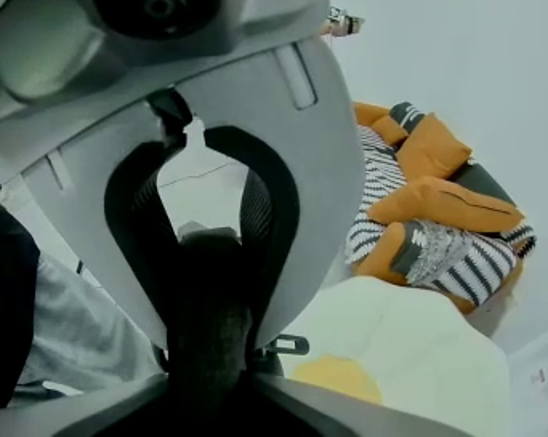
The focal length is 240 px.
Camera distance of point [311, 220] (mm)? From where the picture was taken, point [311, 220] is about 86 millimeters away.
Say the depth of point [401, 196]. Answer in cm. Point [401, 196] has a depth from the camera of 86.7 centimeters.
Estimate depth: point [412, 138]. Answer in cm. Seen from the camera, point [412, 138] lies at a depth of 151.3 centimeters.
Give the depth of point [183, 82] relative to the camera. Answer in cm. Looking through the camera, point [183, 82] is about 6.0 centimeters away.
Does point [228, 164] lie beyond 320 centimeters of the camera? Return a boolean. False
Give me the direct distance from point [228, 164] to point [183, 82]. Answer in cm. The Euclidean distance from point [228, 164] to point [183, 82] measures 206.2 centimeters.
